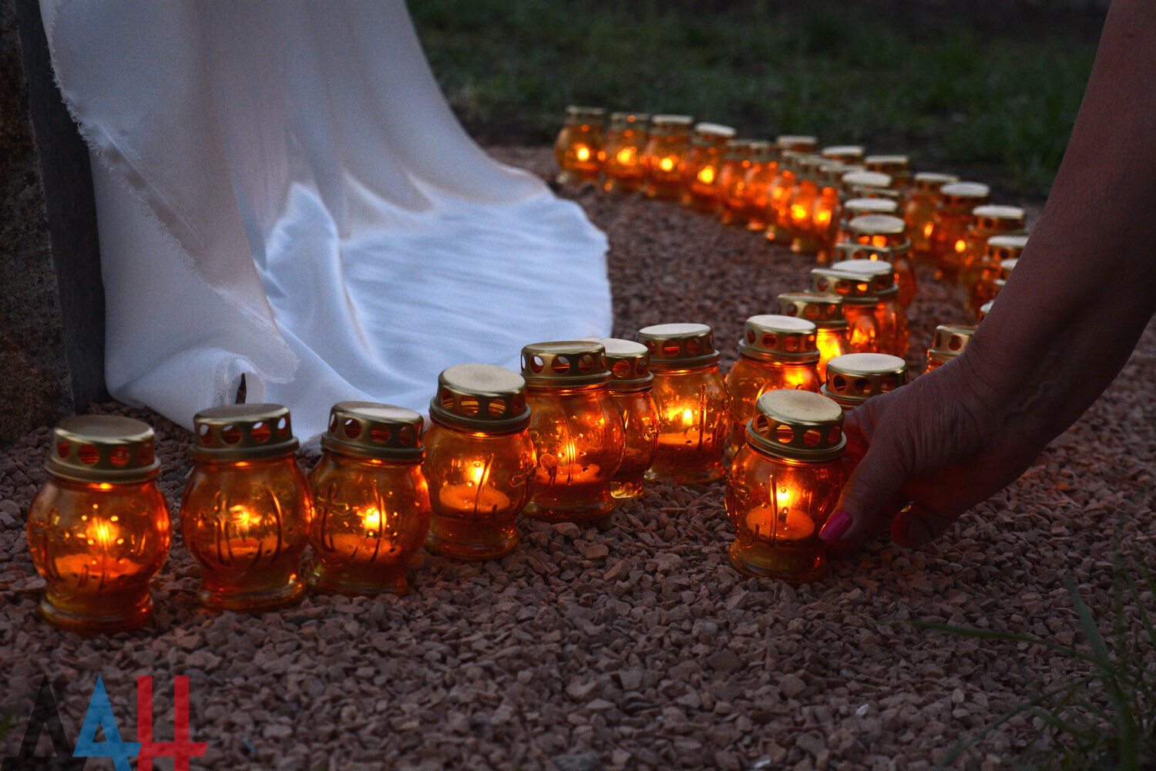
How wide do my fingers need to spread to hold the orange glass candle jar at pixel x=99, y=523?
It's about 7.5 cm across.
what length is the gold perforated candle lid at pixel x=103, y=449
Around 5.5 cm long.
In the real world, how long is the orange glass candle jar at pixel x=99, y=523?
11.6 cm end to end.
